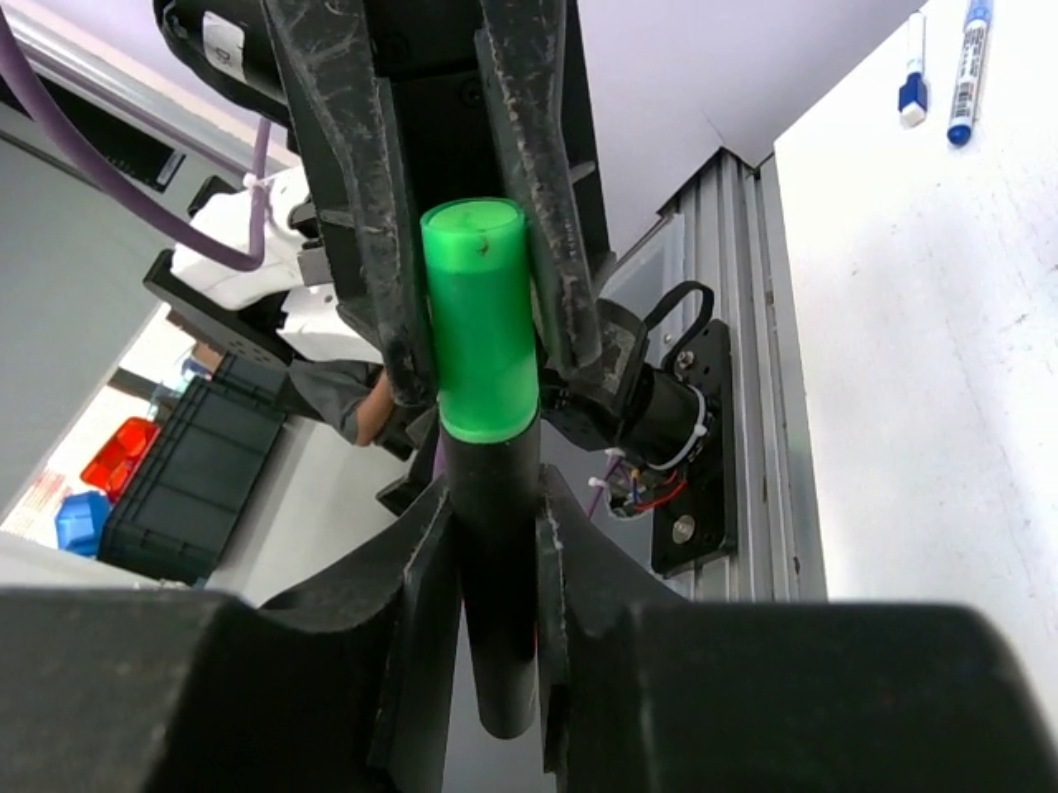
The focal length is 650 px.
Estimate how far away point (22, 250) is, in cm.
220.0
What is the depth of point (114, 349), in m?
2.246
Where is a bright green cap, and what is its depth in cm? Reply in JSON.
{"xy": [475, 246], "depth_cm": 8.9}
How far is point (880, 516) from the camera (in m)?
0.317
